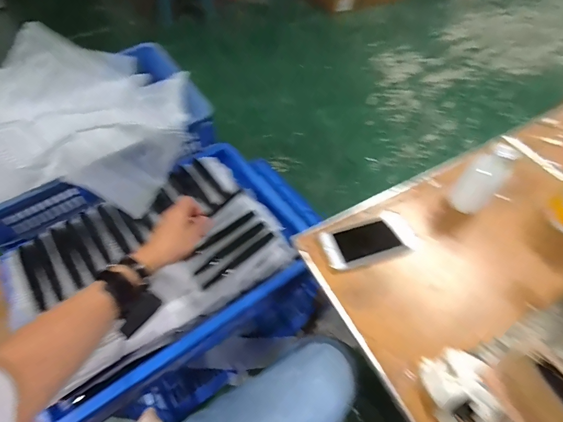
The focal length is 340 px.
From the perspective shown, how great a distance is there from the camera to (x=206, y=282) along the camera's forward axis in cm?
64.3

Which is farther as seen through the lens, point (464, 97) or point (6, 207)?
point (464, 97)

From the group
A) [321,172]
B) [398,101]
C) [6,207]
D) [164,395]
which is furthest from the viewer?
[398,101]

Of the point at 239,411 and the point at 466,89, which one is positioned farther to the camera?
the point at 466,89

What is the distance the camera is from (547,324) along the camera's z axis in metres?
0.517

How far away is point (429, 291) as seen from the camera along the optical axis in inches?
23.20

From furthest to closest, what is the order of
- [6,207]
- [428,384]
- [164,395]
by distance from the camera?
[164,395]
[6,207]
[428,384]

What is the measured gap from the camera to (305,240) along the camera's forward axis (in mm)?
624

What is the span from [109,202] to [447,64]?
2.180 meters

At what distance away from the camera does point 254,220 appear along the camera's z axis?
0.701 metres

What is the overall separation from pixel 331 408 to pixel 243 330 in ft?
2.136

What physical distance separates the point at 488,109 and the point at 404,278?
1512 mm

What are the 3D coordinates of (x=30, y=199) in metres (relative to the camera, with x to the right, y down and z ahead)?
(-0.530, -0.025, 0.670)

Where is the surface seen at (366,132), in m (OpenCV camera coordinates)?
(0.417, -0.393, 1.730)

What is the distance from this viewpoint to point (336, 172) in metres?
1.651

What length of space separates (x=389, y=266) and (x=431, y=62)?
2012 millimetres

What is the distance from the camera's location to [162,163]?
845mm

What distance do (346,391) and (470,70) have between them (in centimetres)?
210.0

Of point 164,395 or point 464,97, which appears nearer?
point 164,395

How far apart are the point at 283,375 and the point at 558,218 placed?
567 millimetres

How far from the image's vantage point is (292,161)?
1697 mm

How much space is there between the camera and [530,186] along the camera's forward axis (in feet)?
2.165

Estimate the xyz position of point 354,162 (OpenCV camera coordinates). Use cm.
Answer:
(34.3, -23.0, 164.3)
